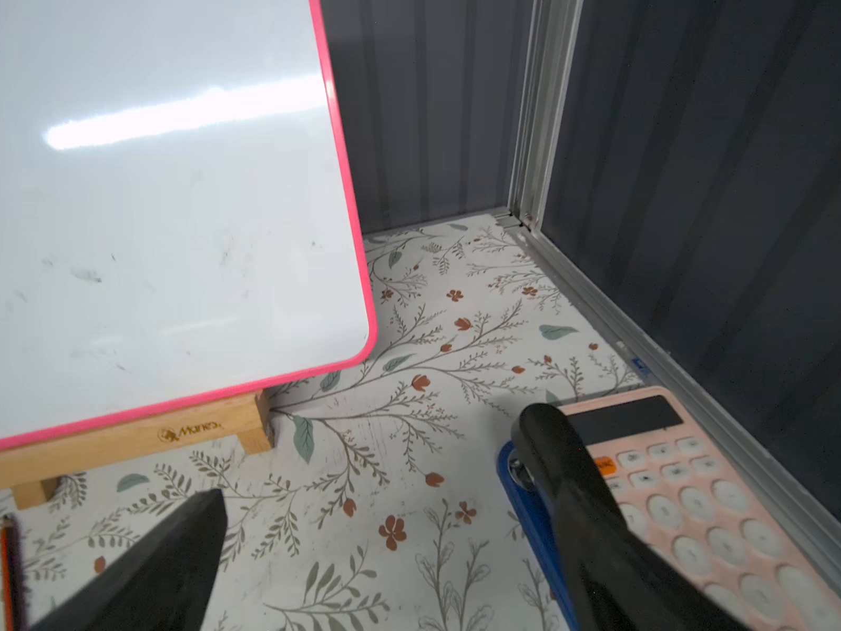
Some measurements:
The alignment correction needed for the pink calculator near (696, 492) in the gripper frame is 7 inches to the right and 3 inches down.
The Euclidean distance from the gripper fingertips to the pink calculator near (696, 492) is 8 inches.
